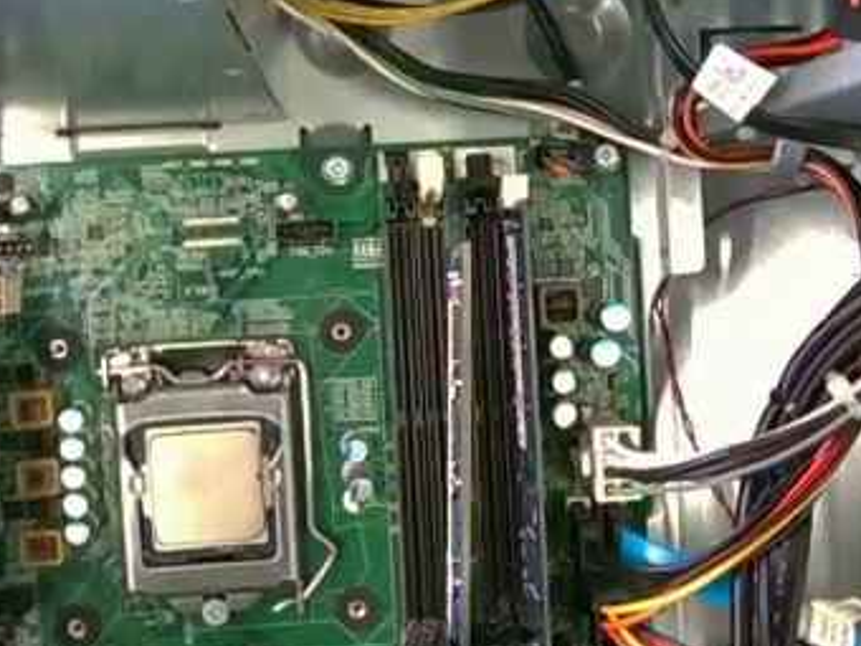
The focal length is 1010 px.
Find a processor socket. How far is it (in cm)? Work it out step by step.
Pixel: (201, 487)
Endpoints: (203, 342), (216, 595)
Size in pixels = √((216 - 203)² + (595 - 342)²) = 253 px
Real size ≈ 6.7 cm
Depth = focal length · real size / size in pixels = 1010 · 6.7 / 253 = 26.7 cm
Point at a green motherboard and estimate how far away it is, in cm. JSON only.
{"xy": [102, 285], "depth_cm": 26.8}
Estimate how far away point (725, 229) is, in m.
0.291
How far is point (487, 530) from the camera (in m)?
0.265
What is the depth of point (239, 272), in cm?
27.0
